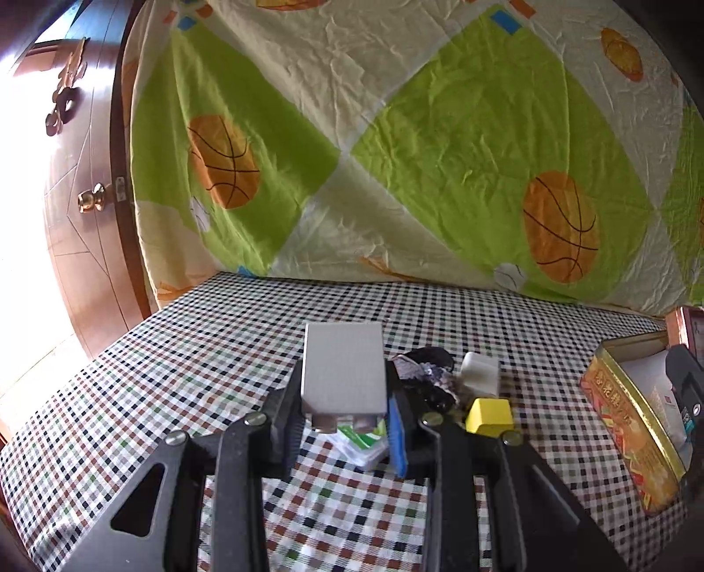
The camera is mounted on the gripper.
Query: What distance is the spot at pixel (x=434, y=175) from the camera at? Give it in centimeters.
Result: 30.5 cm.
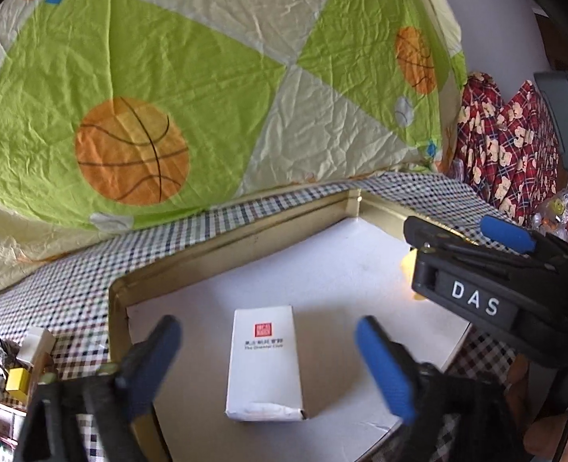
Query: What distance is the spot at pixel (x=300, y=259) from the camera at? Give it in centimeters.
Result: 24.9 cm.
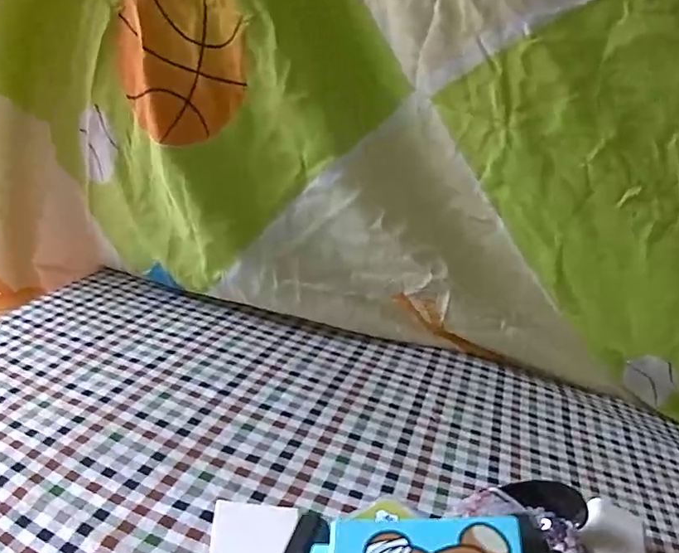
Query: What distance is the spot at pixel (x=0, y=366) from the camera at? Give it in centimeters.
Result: 27.8 cm.
